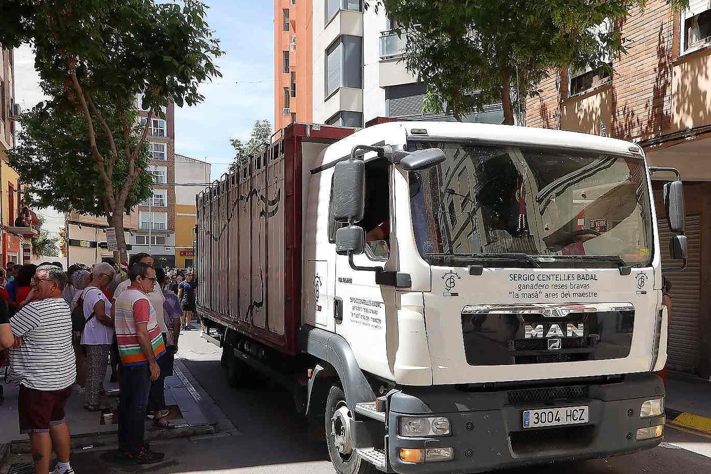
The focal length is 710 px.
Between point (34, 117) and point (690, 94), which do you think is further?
point (34, 117)

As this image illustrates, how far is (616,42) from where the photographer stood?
10.4 metres

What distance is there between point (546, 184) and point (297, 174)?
2.36m

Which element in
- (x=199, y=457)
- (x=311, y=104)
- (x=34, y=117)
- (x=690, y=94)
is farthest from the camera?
(x=311, y=104)

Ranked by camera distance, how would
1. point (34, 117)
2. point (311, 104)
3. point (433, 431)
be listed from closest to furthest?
point (433, 431), point (34, 117), point (311, 104)

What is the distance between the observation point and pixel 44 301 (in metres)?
5.35

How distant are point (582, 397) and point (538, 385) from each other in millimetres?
364

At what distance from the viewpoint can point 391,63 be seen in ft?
73.4

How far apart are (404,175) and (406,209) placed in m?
0.24

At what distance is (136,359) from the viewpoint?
625cm

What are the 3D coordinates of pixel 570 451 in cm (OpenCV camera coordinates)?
(152, 151, 484)

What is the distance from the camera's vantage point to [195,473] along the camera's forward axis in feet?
19.9

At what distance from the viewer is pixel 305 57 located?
105ft

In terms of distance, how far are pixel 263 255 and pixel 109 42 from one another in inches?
179

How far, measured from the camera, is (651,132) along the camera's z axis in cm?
1115

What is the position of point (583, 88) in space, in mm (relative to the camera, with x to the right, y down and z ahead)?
(4297, -2786, 13327)

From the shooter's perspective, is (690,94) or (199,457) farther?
(690,94)

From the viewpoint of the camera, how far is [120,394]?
6375mm

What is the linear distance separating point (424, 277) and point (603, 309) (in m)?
1.39

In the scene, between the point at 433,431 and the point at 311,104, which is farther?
the point at 311,104

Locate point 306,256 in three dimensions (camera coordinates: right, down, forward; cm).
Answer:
(-44, 18, 638)

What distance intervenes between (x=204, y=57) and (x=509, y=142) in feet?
21.8

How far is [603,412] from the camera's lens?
4.89m
